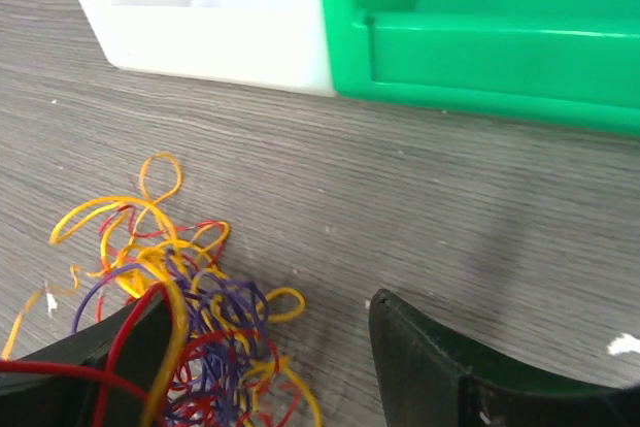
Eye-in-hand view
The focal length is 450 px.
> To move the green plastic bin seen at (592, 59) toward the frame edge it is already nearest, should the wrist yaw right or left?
Left
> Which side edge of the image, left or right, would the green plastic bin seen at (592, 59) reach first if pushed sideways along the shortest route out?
Right
